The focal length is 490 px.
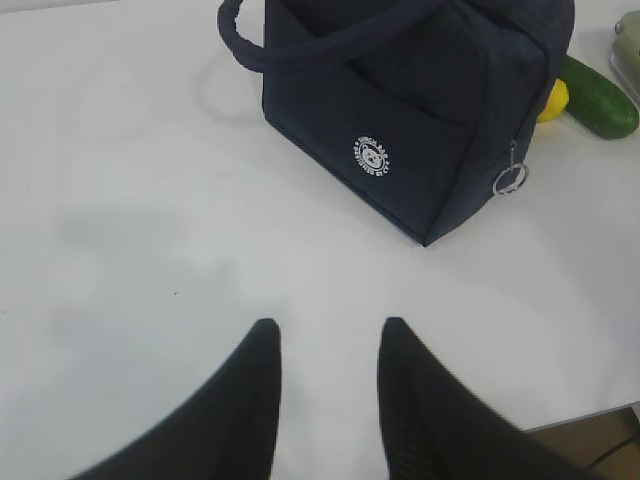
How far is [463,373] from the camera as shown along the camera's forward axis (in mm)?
340

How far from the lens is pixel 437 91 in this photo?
0.297 metres

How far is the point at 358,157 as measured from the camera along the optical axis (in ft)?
1.258

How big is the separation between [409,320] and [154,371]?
183 mm

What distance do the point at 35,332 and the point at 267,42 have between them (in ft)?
0.915

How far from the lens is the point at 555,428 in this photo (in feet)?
1.069

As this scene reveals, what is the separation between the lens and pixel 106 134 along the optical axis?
464mm

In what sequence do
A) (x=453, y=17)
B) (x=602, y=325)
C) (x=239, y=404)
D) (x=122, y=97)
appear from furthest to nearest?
(x=122, y=97), (x=602, y=325), (x=453, y=17), (x=239, y=404)

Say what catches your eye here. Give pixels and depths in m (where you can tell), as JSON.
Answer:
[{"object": "cucumber", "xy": [600, 100], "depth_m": 0.455}, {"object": "lemon", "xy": [555, 100]}, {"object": "bag", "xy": [420, 100], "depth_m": 0.309}]

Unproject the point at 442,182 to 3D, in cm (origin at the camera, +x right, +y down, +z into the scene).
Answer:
(8.4, -2.9, 34.0)

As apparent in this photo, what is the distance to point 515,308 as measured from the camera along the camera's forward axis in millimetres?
368

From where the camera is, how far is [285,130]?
17.95 inches

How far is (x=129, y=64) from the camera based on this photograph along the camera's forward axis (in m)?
0.521

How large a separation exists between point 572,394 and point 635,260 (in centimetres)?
13.1

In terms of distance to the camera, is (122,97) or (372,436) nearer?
(372,436)

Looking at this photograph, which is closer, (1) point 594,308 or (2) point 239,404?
(2) point 239,404

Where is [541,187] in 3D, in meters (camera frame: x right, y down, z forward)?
(0.193, -0.032, 0.433)

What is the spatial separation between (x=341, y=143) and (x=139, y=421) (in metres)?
0.244
